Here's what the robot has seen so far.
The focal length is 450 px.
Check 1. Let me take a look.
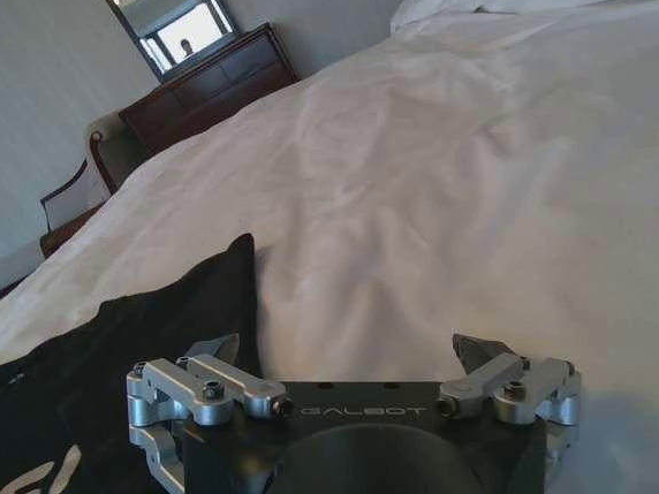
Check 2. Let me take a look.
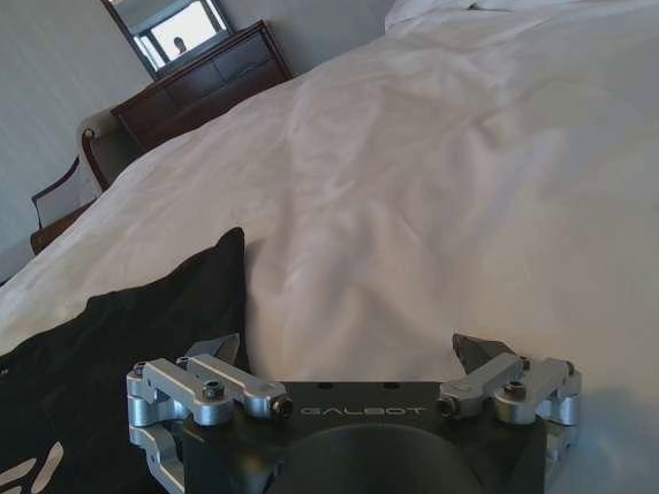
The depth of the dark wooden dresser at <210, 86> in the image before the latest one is 291.6 cm.
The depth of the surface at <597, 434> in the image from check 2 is 15.0 cm.
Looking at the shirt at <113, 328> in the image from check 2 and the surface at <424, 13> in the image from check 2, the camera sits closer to the shirt at <113, 328> in the image from check 2.
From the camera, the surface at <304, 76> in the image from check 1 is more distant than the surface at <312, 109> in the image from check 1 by 256.7 cm.
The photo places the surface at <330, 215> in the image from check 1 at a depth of 40.4 cm.
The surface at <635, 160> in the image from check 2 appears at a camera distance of 22.5 cm.
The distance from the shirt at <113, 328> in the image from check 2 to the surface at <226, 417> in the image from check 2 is 30.4 cm.
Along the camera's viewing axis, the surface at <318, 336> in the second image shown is 25.2 cm out.
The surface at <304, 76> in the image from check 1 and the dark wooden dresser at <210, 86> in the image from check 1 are 77.1 cm apart.
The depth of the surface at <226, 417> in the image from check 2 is 12.0 cm.
